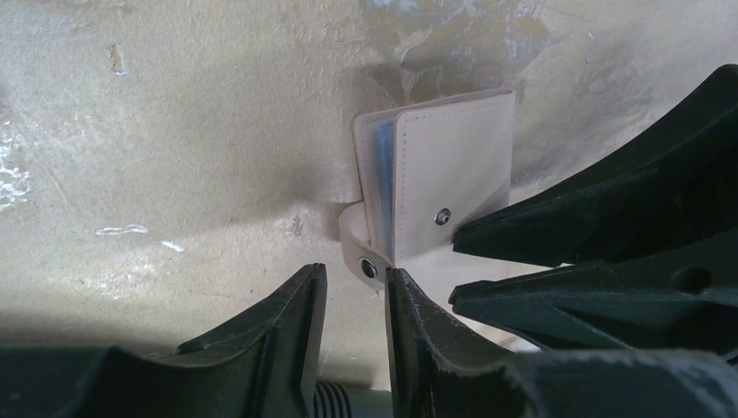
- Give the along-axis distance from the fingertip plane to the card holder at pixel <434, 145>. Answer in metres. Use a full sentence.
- Moving straight along its axis, the tool tip reaches the level of the card holder at pixel <434, 145> after 0.04 metres.
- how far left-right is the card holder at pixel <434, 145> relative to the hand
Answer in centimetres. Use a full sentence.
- I need to move sideways to line up with the card holder at pixel <434, 145>, and the move is 3 centimetres right.
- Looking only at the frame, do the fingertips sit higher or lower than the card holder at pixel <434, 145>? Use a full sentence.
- The fingertips are lower in the frame.
